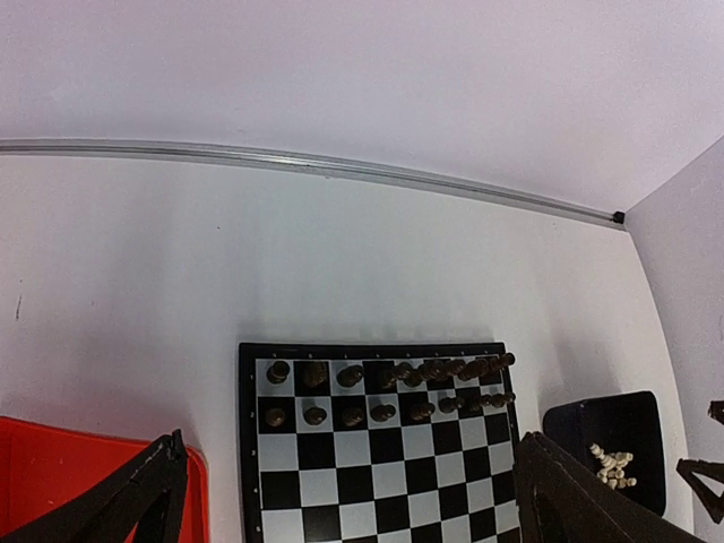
camera-to-spot at (32, 378) distance = 25 centimetres
the spot at (282, 381) camera depth = 31 centimetres
the spot at (148, 162)-the spot at (147, 493) closer to camera = the spot at (147, 493)
estimated depth of the spot at (294, 119) = 42 centimetres
the spot at (631, 187) distance from viewpoint = 60 centimetres
the spot at (205, 375) camera depth = 31 centimetres
